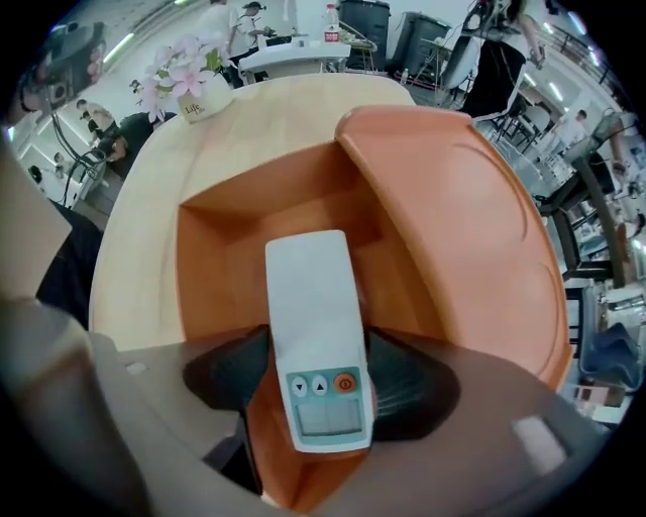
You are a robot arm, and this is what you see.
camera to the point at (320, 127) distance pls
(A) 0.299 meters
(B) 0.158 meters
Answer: (B)
